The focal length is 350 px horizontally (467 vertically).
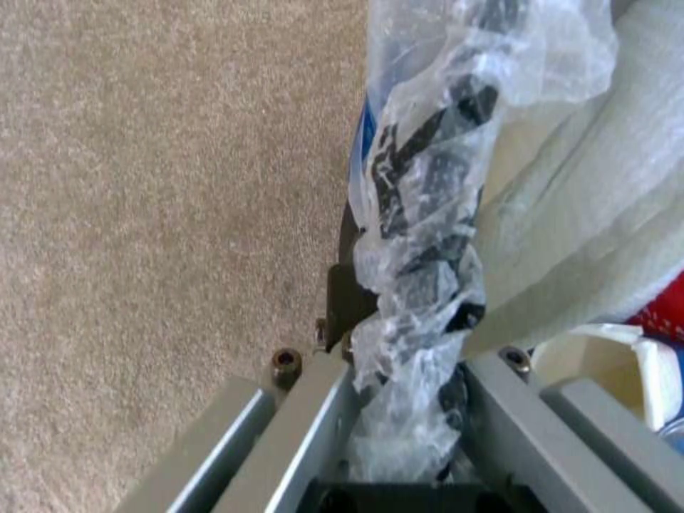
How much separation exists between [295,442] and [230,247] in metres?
0.29

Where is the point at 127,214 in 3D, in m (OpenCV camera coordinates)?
(-0.209, -0.035, 0.336)

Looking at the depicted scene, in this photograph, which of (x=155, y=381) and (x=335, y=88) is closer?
(x=155, y=381)

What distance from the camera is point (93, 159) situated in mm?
336

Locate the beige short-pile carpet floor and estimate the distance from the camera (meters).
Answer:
[157,185], 0.341 meters

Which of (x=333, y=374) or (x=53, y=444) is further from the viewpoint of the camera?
(x=53, y=444)

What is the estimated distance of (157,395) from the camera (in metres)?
0.33

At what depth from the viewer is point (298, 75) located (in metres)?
0.36

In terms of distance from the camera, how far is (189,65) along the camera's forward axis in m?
0.35

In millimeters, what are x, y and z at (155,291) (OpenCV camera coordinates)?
(-179, 22, 333)

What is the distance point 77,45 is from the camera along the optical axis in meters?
0.34

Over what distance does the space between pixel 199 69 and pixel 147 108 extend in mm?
60

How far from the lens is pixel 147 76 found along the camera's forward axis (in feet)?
1.14

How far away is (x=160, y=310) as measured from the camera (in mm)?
332

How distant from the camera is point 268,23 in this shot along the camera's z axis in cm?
36.3

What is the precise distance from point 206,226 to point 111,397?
5.87 inches

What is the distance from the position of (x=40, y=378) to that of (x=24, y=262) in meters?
0.08

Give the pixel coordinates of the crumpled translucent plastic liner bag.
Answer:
[420, 234]
